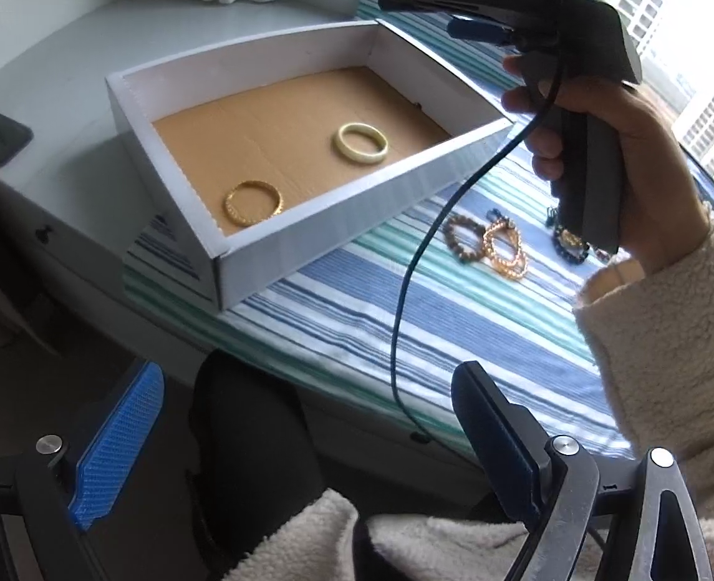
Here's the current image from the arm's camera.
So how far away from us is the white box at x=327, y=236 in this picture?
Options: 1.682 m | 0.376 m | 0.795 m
0.376 m
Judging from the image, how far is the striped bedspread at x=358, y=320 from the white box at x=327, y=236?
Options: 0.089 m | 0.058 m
0.089 m
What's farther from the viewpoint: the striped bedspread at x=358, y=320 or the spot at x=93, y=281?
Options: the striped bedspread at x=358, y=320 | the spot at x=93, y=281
the spot at x=93, y=281
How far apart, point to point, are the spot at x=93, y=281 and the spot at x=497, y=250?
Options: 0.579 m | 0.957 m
0.579 m
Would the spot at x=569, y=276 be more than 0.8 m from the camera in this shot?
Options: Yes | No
No
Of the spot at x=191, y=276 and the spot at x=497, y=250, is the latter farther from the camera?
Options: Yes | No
Yes
